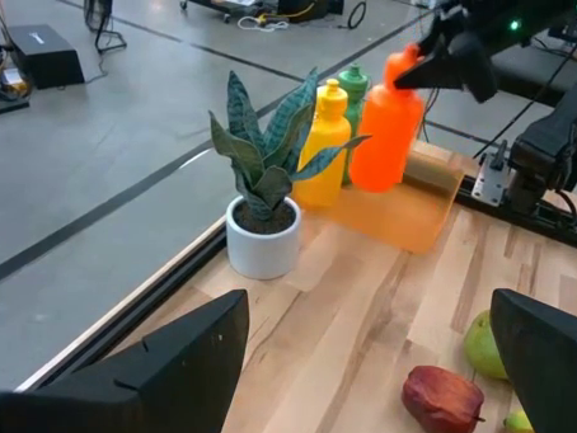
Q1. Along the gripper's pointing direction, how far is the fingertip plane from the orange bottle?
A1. Approximately 419 millimeters

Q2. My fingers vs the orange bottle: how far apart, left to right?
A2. Right: 49 millimeters

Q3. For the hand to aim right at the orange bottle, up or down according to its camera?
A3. Up

